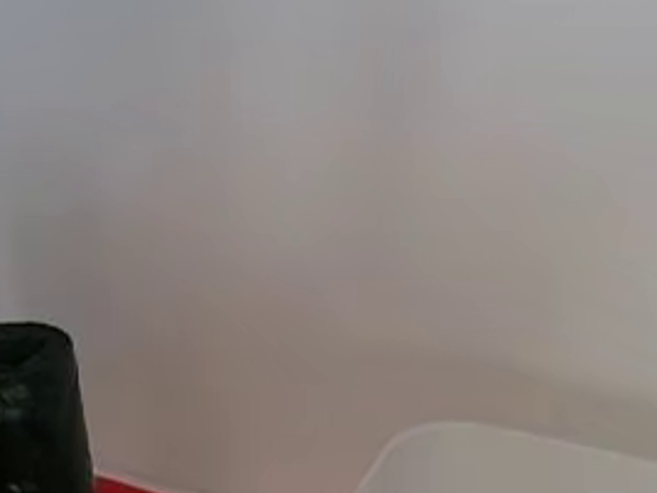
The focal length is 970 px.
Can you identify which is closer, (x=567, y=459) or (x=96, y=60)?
(x=567, y=459)

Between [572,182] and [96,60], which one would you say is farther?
[96,60]

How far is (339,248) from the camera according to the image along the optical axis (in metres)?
0.422

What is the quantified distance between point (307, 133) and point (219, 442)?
175 mm

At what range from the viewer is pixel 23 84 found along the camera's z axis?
44.3 centimetres

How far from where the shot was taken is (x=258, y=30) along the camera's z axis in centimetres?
39.5

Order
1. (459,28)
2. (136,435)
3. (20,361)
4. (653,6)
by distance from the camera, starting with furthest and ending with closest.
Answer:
1. (136,435)
2. (459,28)
3. (653,6)
4. (20,361)

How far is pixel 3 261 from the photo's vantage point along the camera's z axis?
0.488 metres

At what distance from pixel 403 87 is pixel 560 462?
156 millimetres

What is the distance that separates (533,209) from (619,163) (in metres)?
0.038

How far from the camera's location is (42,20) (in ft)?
1.401

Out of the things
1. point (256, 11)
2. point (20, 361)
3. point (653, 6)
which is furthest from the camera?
point (256, 11)

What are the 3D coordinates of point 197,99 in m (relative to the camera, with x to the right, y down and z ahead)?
(-0.055, -0.061, 0.417)

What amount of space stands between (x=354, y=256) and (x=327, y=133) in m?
0.054

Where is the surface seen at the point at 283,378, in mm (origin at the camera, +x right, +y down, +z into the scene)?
(-22, 64, 460)

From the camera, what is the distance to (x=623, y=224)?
374 mm

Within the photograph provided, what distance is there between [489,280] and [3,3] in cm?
23.8

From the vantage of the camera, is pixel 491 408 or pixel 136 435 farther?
pixel 136 435

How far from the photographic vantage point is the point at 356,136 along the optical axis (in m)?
0.399

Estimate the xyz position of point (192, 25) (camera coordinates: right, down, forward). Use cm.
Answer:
(-5.5, -8.8, 40.4)

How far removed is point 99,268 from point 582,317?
0.228m

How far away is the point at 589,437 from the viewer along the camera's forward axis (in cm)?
41.5

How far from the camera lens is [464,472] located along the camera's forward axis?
14.27 inches
